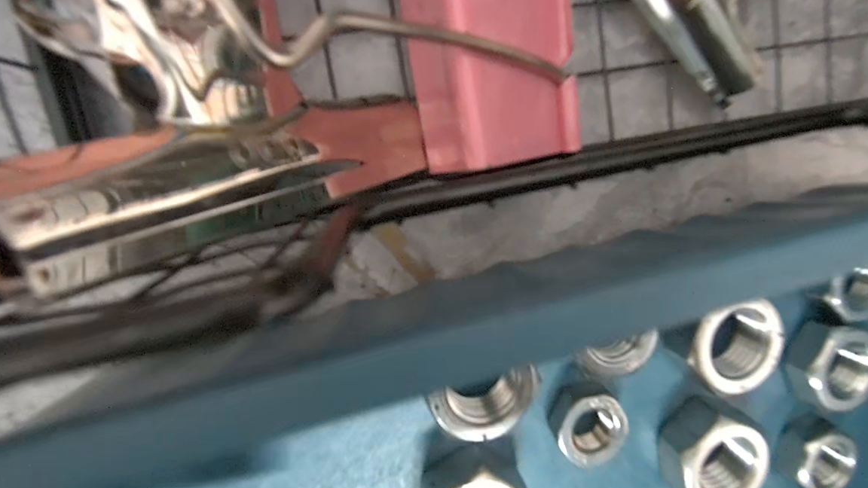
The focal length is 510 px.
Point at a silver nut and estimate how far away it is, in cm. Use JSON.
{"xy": [833, 357], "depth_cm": 13.4}
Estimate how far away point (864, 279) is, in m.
0.13
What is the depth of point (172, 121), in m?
0.07
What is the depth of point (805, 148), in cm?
13.0
